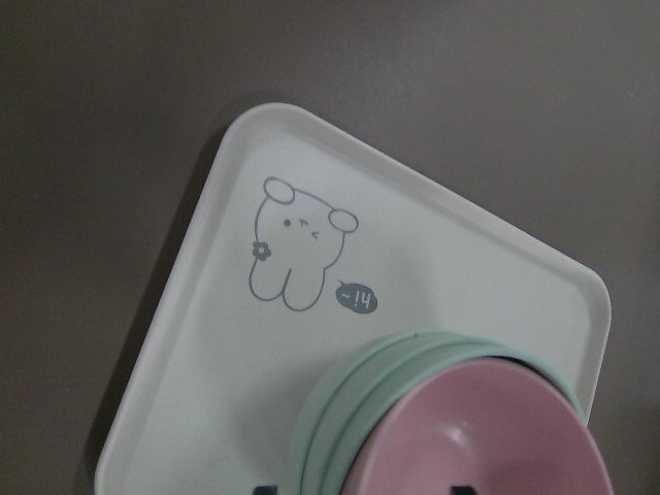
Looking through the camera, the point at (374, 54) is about 30.4cm away.
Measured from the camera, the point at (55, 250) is 22.6cm away.
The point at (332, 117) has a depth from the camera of 29.1cm.
